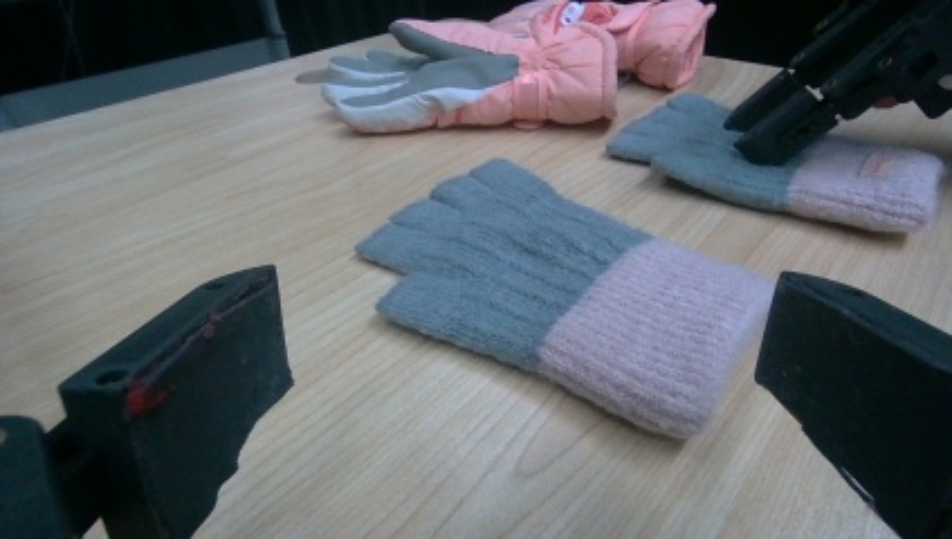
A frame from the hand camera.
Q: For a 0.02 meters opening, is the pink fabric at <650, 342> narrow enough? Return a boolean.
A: false
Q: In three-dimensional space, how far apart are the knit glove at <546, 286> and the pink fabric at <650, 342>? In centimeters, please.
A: ~4.5 centimeters
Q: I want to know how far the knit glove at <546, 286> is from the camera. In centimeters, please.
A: ~18.2 centimeters
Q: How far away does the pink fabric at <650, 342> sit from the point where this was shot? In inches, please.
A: ~5.9 inches
